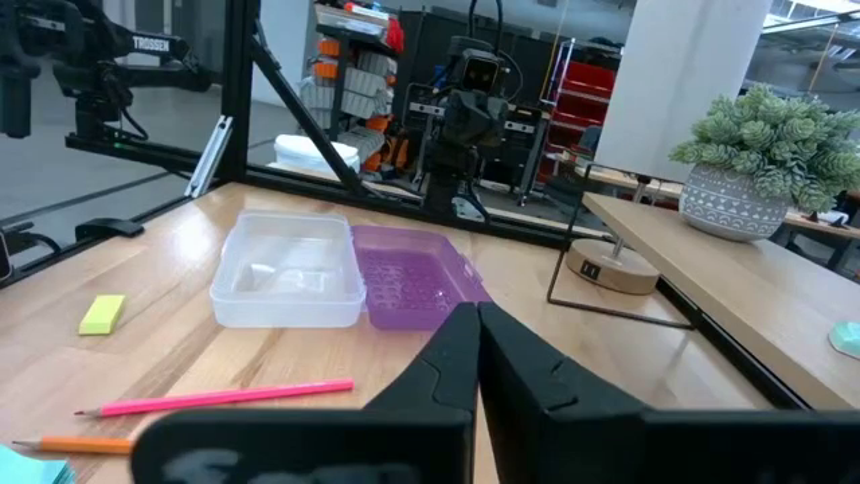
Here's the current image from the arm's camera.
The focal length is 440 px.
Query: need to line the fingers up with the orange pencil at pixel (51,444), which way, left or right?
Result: Left.
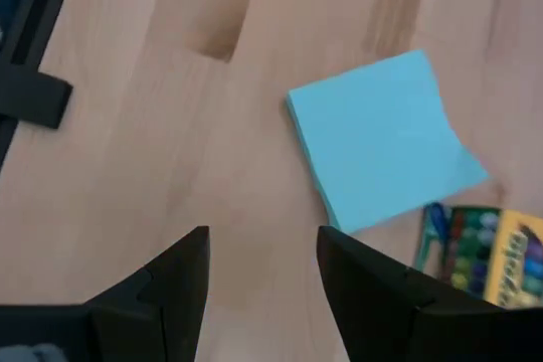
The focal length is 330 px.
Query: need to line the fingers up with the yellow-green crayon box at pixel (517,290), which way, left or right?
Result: Right.
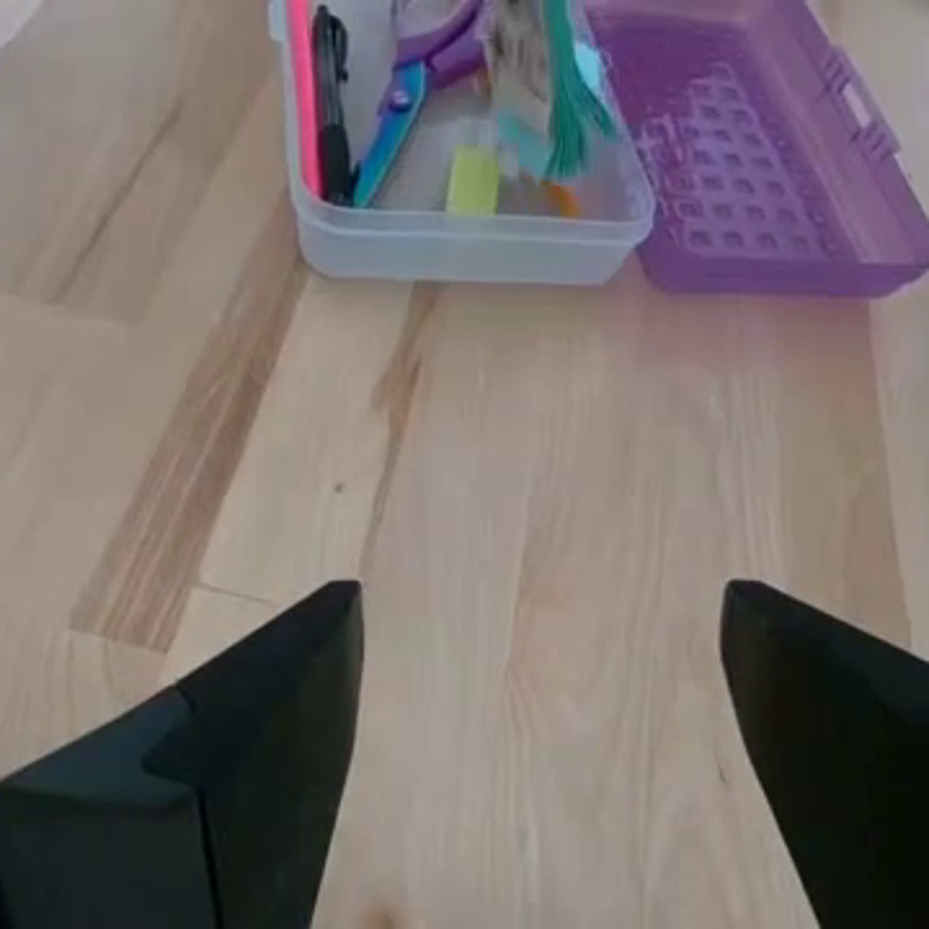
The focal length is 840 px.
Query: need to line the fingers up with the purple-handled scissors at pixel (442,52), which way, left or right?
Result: Left.
